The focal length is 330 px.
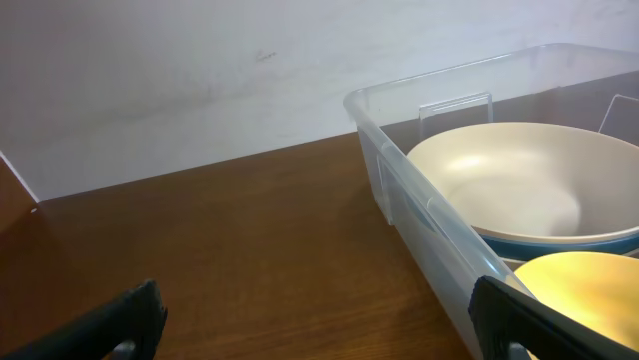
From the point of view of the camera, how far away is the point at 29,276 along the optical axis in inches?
17.23

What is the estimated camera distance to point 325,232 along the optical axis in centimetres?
39.1

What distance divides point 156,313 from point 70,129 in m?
0.670

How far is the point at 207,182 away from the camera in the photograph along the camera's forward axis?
57.4 centimetres

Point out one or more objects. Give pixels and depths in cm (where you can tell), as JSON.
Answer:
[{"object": "container wall", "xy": [419, 204]}, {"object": "pale bowl", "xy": [519, 180], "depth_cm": 35.3}, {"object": "yellow bowl", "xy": [578, 290], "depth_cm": 21.1}]

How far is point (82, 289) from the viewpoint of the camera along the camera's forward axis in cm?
39.2

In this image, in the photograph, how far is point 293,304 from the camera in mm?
310

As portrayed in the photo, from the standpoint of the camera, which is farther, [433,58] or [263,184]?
[433,58]

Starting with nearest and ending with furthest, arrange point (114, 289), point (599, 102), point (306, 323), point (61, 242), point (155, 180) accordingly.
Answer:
1. point (306, 323)
2. point (599, 102)
3. point (114, 289)
4. point (61, 242)
5. point (155, 180)

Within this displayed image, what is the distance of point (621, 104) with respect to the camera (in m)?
0.325

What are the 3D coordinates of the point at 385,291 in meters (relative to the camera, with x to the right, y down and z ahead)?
(0.061, 0.103, 0.301)

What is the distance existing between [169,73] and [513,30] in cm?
60.9

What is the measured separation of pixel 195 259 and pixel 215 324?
113 millimetres

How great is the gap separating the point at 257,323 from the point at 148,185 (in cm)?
43.6

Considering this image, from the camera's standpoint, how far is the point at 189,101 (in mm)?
587

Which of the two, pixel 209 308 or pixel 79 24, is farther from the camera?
pixel 79 24

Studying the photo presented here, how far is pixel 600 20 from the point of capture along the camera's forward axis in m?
0.568

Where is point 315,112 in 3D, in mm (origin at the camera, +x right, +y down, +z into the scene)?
(-11, -129, 612)
